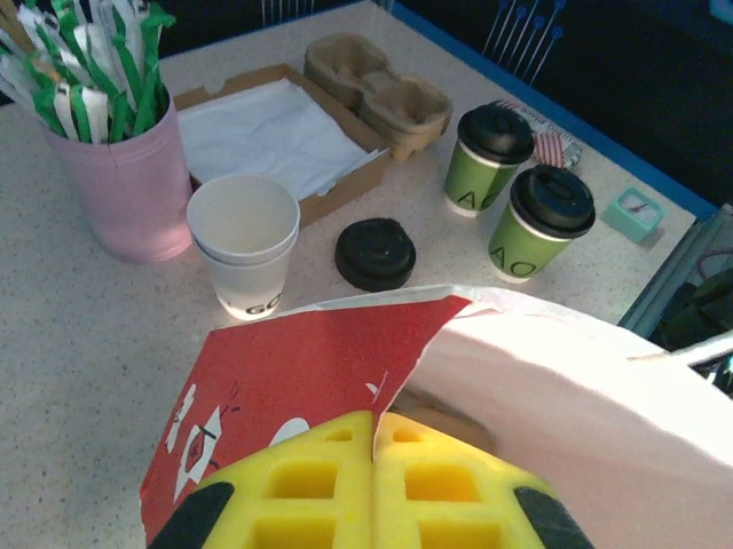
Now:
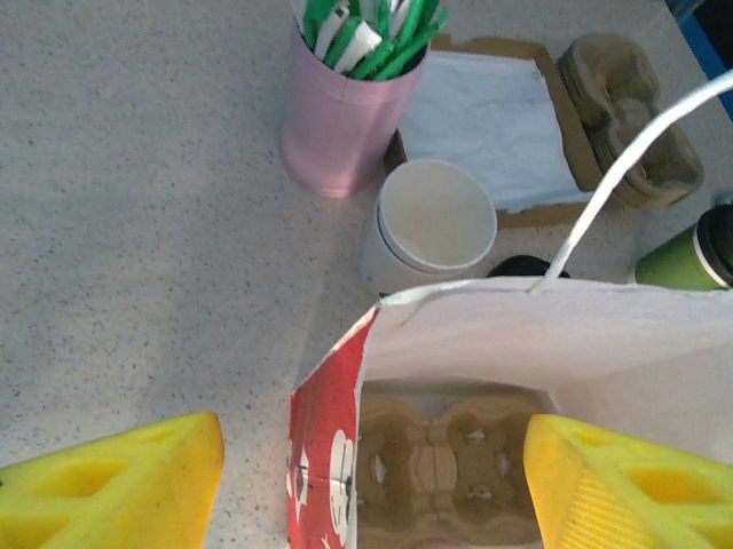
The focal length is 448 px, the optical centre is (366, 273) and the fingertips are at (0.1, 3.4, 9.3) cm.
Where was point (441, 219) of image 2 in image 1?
[255, 219]
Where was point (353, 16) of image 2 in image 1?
[73, 87]
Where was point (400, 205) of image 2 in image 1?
[213, 224]
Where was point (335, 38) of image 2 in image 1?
[73, 114]
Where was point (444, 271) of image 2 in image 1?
[273, 251]
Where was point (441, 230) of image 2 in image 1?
[260, 227]
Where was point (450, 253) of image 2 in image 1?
[272, 236]
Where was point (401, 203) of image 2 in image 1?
[213, 222]
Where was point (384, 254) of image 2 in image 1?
[221, 269]
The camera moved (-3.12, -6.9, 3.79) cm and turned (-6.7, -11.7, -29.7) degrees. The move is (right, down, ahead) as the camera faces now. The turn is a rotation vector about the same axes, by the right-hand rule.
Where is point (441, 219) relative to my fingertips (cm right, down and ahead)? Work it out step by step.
In image 1: (255, 219)
Lens distortion: small
With the camera's turn undone = (255, 219) rotated by (6.7, 11.7, 29.7) degrees = (398, 143)
Disparity in y = 143 - 219 = -76 px
Pixels from centre = 143 - 273 = -130 px
Depth = (focal length * move down - pixels from centre * move ahead) / disparity = (448 * (-6.9) - (-130) * 3.79) / (-76) = (-3091.2 - (-492.7)) / (-76) = -2598.5 / (-76) = 34.2 cm
Right of the camera = (x - centre x) * depth / focal length = (441 - 366) * 34.2 / 448 = 5.7 cm
Down from the camera = (y - centre y) * depth / focal length = (219 - 273) * 34.2 / 448 = -4.1 cm
From the fingertips = (right, down, depth) - fingertips = (5.7, -4.1, 34.2) - (0.1, 3.4, 9.3) = (5.6, -7.5, 24.9) cm
Between the fingers? no
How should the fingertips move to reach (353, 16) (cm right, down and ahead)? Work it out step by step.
In image 1: (73, 87)
Lens distortion: small
With the camera's turn undone = (73, 87) rotated by (6.7, 11.7, 29.7) degrees = (307, -57)
Disparity in y = -57 - 16 = -73 px
Pixels from centre = -57 - 273 = -330 px
Depth = (focal length * move down - pixels from centre * move ahead) / disparity = (448 * (-6.9) - (-330) * 3.79) / (-73) = (-3091.2 - (-1250.7)) / (-73) = -1840.5 / (-73) = 25.2 cm
Right of the camera ~ -0.7 cm
Down from the camera ~ -14.7 cm
From the fingertips = (right, down, depth) - fingertips = (-0.7, -14.7, 25.2) - (0.1, 3.4, 9.3) = (-0.8, -18.1, 15.9) cm
Between the fingers? no
